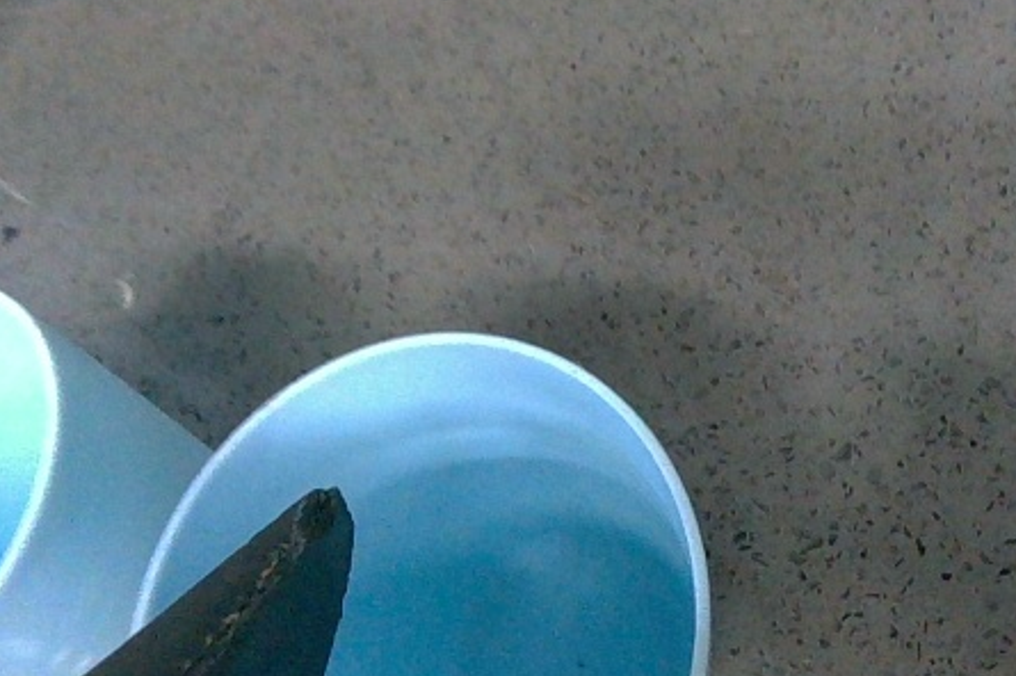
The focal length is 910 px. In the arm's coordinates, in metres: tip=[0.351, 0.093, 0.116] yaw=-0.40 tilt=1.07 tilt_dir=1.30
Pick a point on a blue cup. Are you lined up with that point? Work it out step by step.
Blue cup: pixel (517, 670)
Where the gripper would land, going straight down: (705, 541)
Error right in the picture ≈ -0.051 m
Error up in the picture ≈ -0.002 m
Picture right, in the arm's axes = (cos(yaw), sin(yaw)) = (cos(-0.40), sin(-0.40)) = (0.921, -0.389)
Picture up, in the arm's axes = (-sin(yaw), cos(yaw)) = (0.389, 0.921)
Move = error right × picture right + error up × picture up = -0.051 × (0.921, -0.389) + (-0.002) × (0.389, 0.921) = (-0.048, 0.018) m
New position = tip + move = (0.351, 0.093) + (-0.048, 0.018) = (0.303, 0.111) m
Distance to move = √((-0.048)² + 0.018²) = 0.051 m
Lined up (within 0.02 m)? 0.051 ≥ 0.02, so no
